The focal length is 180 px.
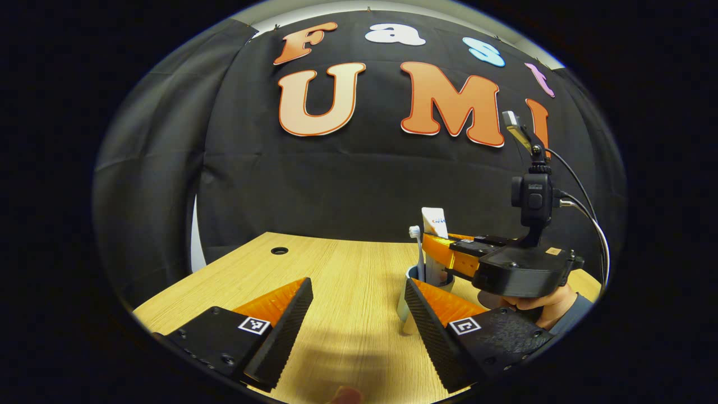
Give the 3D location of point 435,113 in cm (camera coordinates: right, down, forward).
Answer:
(25.0, -34.5, 47.0)

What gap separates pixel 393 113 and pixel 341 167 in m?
0.265

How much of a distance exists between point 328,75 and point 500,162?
27.85 inches

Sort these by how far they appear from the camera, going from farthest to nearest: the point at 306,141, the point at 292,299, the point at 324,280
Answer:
the point at 306,141 > the point at 324,280 > the point at 292,299

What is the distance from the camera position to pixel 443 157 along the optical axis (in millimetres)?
513

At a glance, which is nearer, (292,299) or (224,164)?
(292,299)

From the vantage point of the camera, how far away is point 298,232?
25.95 inches

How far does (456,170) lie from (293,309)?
59.9 cm

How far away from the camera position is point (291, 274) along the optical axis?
402 mm

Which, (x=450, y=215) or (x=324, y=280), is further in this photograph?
(x=450, y=215)

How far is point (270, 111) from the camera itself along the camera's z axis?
53.2 cm

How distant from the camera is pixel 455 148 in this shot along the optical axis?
0.498 metres

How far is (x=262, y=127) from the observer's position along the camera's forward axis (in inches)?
21.78

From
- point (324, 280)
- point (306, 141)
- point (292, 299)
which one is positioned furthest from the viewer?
point (306, 141)

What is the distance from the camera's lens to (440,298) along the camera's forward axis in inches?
4.02

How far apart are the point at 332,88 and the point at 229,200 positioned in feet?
2.098

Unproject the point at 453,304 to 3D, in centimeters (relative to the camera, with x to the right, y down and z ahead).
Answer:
(6.4, 7.4, 9.1)

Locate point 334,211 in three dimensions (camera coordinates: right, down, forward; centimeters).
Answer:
(-8.1, 1.9, 61.4)

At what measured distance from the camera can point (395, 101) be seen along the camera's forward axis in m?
0.474

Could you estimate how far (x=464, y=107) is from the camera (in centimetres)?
44.1

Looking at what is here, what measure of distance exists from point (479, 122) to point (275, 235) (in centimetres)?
90.5

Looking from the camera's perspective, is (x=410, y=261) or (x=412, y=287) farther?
(x=410, y=261)

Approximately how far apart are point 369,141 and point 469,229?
0.496 meters
